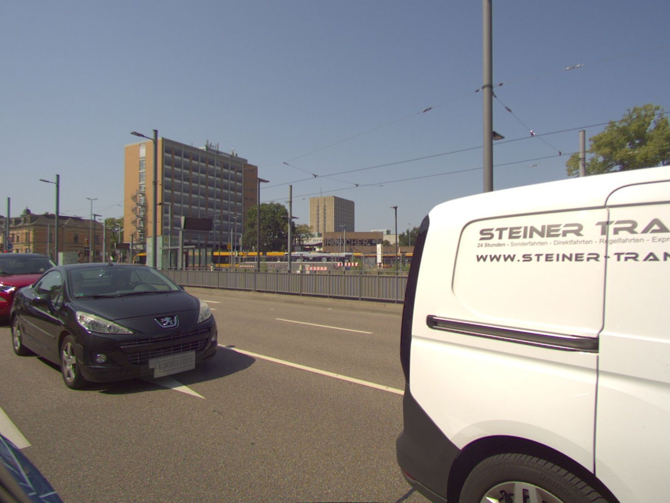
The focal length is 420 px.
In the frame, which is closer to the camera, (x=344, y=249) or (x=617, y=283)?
(x=617, y=283)

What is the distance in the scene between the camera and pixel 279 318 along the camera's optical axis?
36.4 ft

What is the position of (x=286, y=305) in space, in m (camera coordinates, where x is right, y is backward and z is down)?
(-1.72, -14.91, 1.88)

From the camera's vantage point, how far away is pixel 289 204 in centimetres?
3204

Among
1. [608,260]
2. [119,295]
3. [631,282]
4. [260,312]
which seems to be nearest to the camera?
[631,282]

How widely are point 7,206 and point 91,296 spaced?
58295 mm

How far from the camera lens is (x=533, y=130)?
1.81m

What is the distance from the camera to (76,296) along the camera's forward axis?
16.9 ft

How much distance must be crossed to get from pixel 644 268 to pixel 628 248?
86mm

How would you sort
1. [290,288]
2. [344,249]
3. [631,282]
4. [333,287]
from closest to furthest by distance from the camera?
[631,282]
[333,287]
[290,288]
[344,249]

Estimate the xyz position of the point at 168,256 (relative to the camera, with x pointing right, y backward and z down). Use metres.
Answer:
(-18.05, -45.67, 0.54)

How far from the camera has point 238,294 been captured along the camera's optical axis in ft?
58.6

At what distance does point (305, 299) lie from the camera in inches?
593

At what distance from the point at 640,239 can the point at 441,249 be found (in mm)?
793

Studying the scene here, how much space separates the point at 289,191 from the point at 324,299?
18.8 m

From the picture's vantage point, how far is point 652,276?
1415 millimetres

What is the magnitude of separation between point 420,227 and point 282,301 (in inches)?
535

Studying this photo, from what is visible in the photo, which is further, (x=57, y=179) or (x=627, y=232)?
(x=57, y=179)

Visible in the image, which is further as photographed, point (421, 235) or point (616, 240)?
point (421, 235)

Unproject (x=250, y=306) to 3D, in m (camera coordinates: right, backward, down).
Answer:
(-2.95, -14.64, 1.86)

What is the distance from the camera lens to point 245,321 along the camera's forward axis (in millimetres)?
10281

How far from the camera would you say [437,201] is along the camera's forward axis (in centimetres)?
223

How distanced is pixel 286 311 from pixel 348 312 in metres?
1.91
